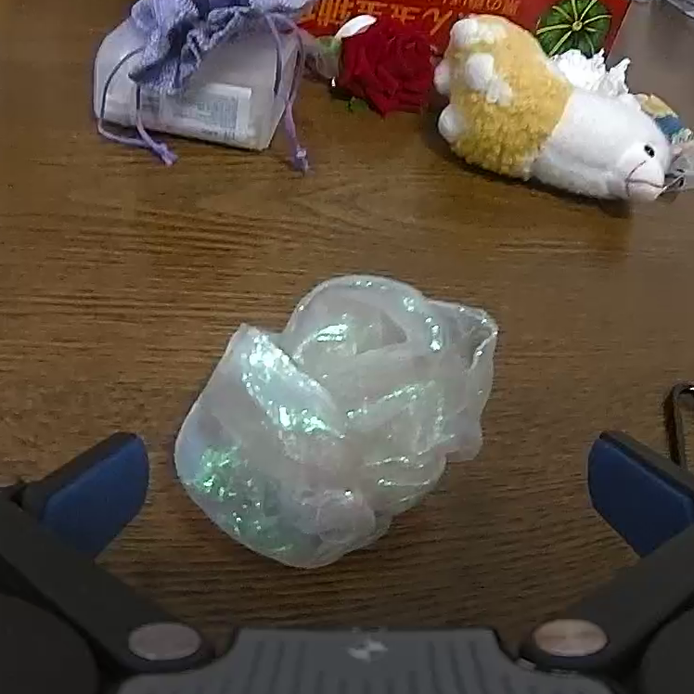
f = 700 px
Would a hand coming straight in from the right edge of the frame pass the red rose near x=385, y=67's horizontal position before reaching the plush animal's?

no

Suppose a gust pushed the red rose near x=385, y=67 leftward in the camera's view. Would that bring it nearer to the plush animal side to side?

no

